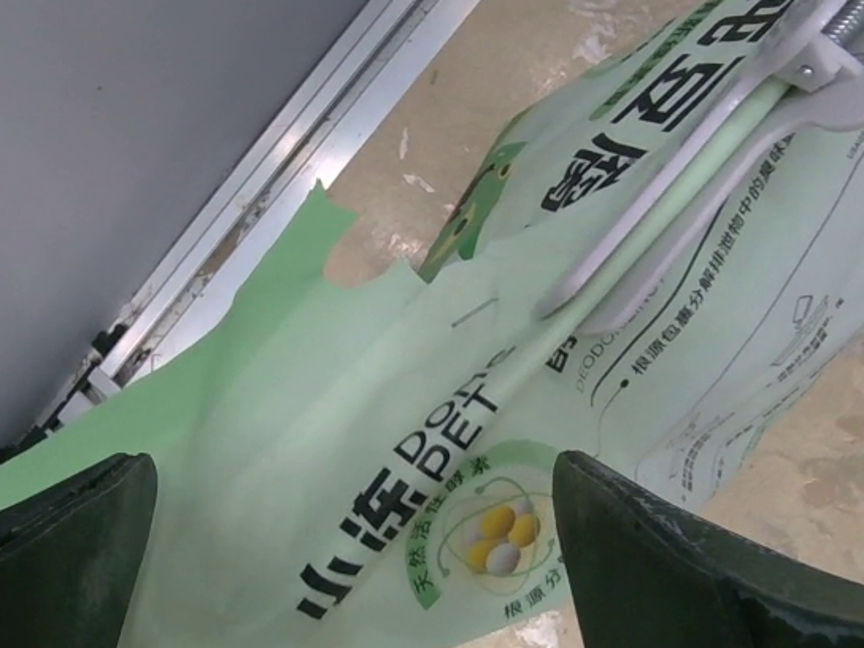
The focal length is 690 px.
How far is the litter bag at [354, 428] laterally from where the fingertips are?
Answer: right by 0.1 cm
